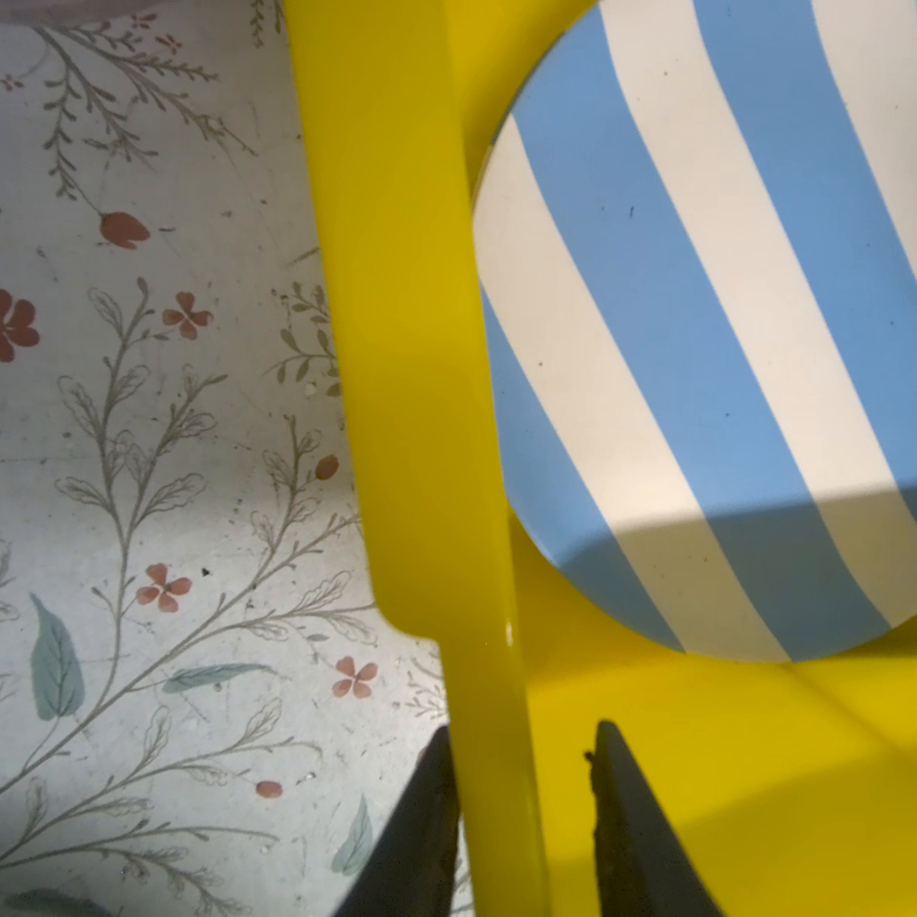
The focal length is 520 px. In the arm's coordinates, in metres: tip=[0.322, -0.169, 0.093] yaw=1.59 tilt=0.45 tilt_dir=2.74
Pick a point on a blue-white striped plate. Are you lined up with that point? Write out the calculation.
Blue-white striped plate: pixel (769, 205)
Spot straight below the gripper: (518, 756)
Offset right in the picture ≈ 0.089 m
Offset up in the picture ≈ 0.119 m
Picture right, in the arm's axes = (cos(yaw), sin(yaw)) = (cos(1.59), sin(1.59)) = (-0.019, 1.000)
Picture up, in the arm's axes = (-sin(yaw), cos(yaw)) = (-1.000, -0.019)
Move = offset right × picture right + offset up × picture up = 0.089 × (-0.019, 1.000) + 0.119 × (-1.000, -0.019) = (-0.121, 0.087) m
Goal = tip + move = (0.322, -0.169) + (-0.121, 0.087) = (0.201, -0.082) m
Distance to move = √((-0.121)² + 0.087²) = 0.149 m
Lined up (within 0.02 m)? 0.149 ≥ 0.02, so no
